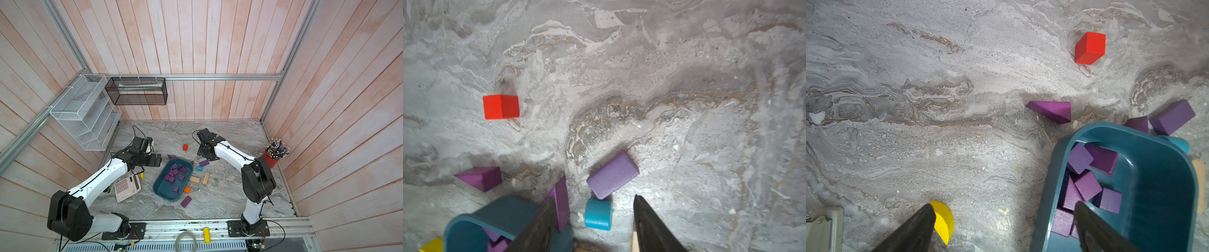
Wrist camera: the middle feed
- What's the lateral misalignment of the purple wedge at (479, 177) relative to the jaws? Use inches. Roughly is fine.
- 7 in to the left
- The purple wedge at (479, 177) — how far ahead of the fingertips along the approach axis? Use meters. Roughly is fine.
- around 0.09 m
